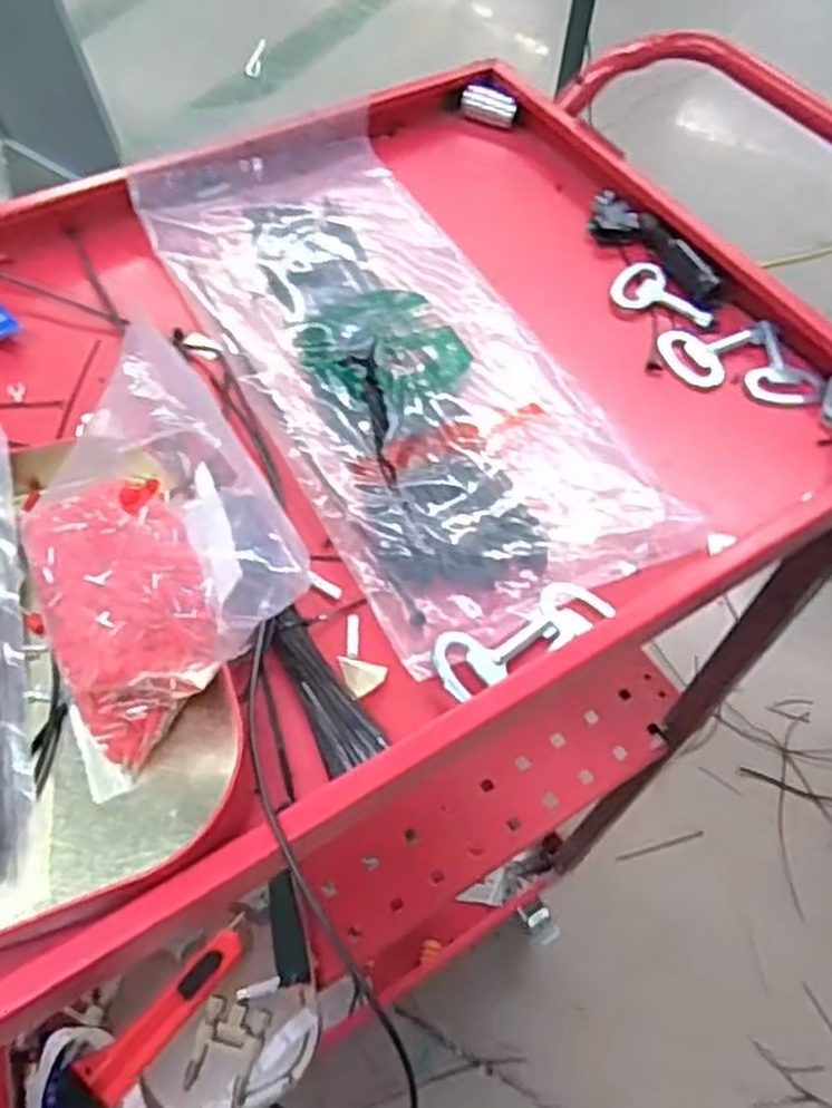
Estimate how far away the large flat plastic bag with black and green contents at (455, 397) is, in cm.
50.2
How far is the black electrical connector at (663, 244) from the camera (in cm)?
56.0
